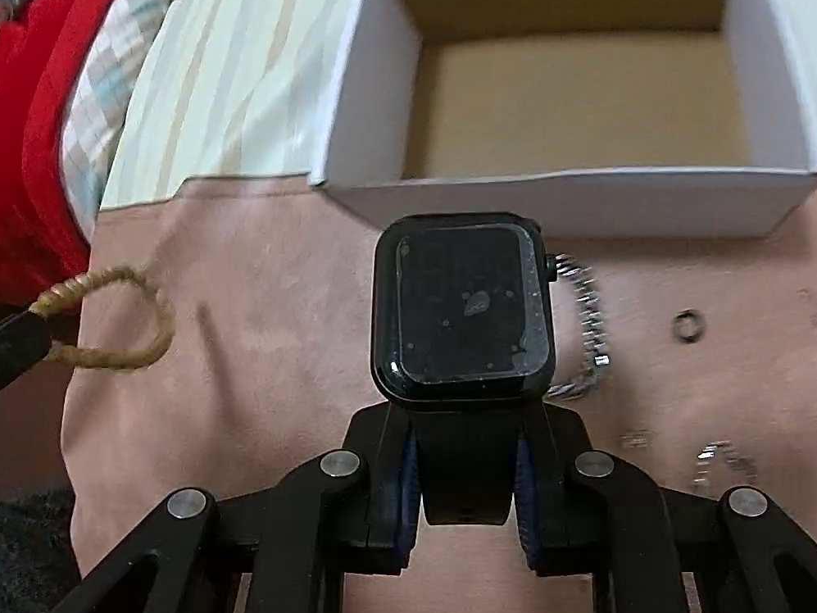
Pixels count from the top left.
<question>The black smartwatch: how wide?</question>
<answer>2.9 centimetres</answer>
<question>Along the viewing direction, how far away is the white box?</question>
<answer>23.9 centimetres</answer>
